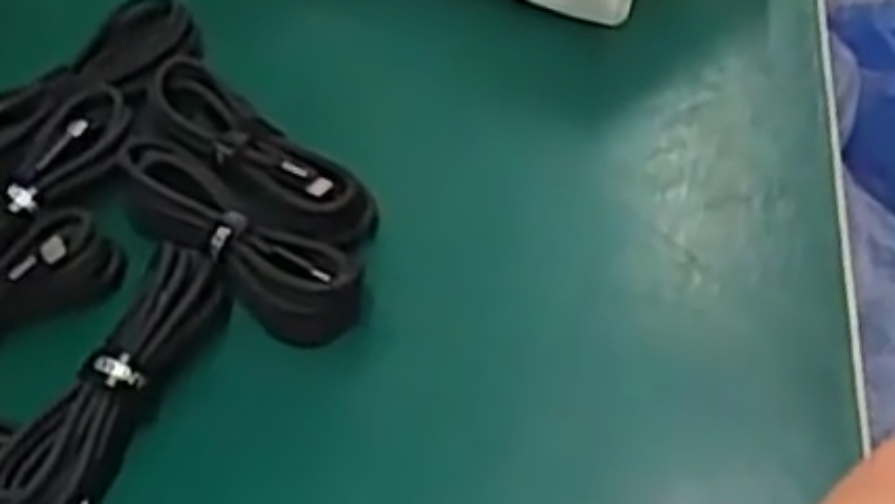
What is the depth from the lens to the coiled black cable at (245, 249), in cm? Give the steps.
Edges: (122, 166), (360, 311)
Real span parallel to the image plane ≈ 10.0 cm
Span in the image = √((360 - 122)² + (311 - 166)²) = 279 px
Focal length ≈ 1400 px
Distance = focal length · real span / span in the image = 1400 · 10.0 / 279 = 50.2 cm
